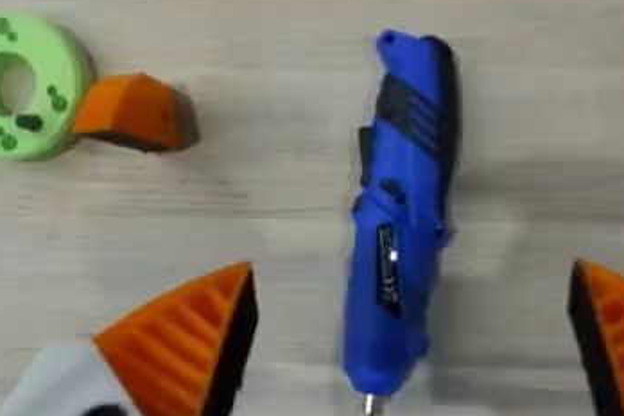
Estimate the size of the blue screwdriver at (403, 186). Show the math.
Real span ≈ 22.0 cm
Edges: (380, 414), (419, 38)
Span in pixels = √((419 − 380)² + (414 − 38)²) = 378 px
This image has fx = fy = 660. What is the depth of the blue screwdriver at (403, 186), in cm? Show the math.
Distance from the camera = focal length × real span / span in pixels = 660 × 22.0 / 378 = 38.4 cm
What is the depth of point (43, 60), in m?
0.384
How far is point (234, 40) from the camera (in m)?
0.398
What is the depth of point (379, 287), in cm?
35.3
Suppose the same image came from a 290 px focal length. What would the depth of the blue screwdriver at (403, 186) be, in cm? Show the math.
Distance from the camera = focal length × real span / span in pixels = 290 × 22.0 / 378 = 16.9 cm
